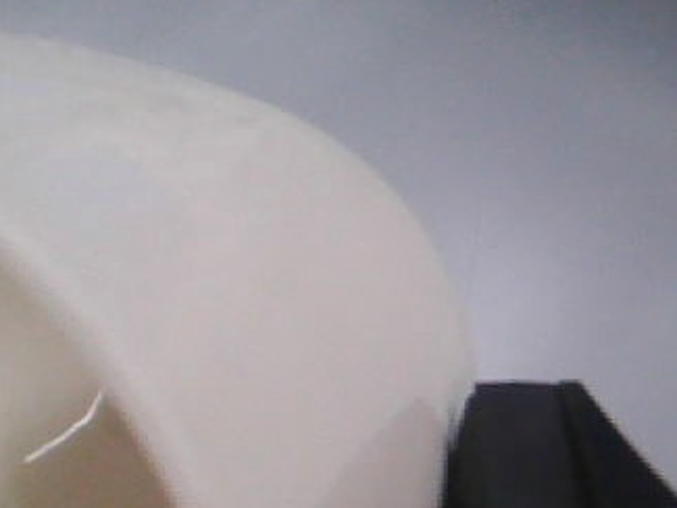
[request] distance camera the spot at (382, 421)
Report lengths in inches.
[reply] 4.7 inches
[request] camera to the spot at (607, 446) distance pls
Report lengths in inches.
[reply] 4.3 inches
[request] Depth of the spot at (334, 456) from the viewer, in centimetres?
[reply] 11.5 centimetres
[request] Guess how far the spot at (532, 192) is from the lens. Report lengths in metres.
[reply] 1.337 metres
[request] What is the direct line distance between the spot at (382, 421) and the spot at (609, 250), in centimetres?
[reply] 118.2 centimetres
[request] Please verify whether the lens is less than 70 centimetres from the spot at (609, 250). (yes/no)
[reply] no
